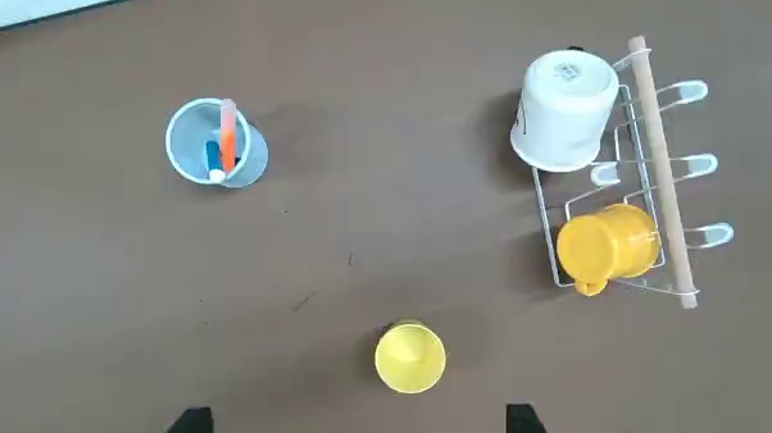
(1) Operator question: is the white mug located at (571,85) on the right of the gripper? Answer in JSON.
Solution: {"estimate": true}
(2) how far do the fingers have to go forward to get to the white mug located at (571,85)
I need it in mm. Answer in JSON.
Solution: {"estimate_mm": 322}
(3) How far do I need to slide sideways to line up with the yellow IKEA cup located at (613,244) (mm)? Answer in JSON. Positive means right.
Solution: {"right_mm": 210}
(4) How far forward must the end effector still travel before its fingertips draw level with the yellow IKEA cup located at (613,244) (mm)? Answer in JSON.
Solution: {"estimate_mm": 301}
